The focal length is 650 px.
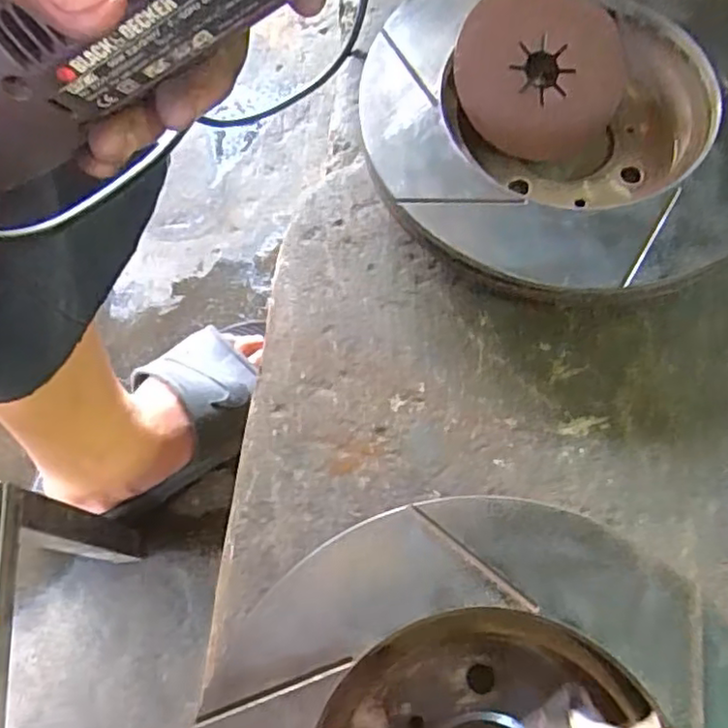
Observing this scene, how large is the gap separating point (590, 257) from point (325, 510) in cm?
19.7

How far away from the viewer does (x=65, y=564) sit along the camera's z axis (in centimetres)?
58.5

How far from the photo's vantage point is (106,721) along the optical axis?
532mm

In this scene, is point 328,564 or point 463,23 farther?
point 463,23

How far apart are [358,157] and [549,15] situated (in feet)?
0.487

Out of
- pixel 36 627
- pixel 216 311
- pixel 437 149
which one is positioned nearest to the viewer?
pixel 437 149

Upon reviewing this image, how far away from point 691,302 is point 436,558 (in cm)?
22.2

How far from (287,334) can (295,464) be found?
3.22 inches

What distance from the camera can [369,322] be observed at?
390mm

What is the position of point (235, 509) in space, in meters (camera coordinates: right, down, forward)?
(-0.071, 0.081, 0.365)

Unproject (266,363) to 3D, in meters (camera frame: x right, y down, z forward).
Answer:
(-0.059, 0.000, 0.394)

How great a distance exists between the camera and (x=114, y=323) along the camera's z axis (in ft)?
2.172

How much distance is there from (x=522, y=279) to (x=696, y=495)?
0.146 meters

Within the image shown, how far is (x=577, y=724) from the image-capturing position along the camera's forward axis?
0.767 feet

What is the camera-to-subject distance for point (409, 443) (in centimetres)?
36.3

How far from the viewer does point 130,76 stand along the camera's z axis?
16.3 cm

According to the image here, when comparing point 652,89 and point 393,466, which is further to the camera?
point 652,89

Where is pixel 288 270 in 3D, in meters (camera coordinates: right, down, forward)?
(-0.048, -0.059, 0.416)

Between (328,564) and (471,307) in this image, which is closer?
(328,564)

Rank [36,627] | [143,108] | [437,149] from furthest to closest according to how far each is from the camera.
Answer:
[36,627] > [437,149] > [143,108]

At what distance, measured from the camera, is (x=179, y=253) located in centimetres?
69.5

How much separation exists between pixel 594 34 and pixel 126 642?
58.3 cm

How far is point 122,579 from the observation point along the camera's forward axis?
0.572 metres
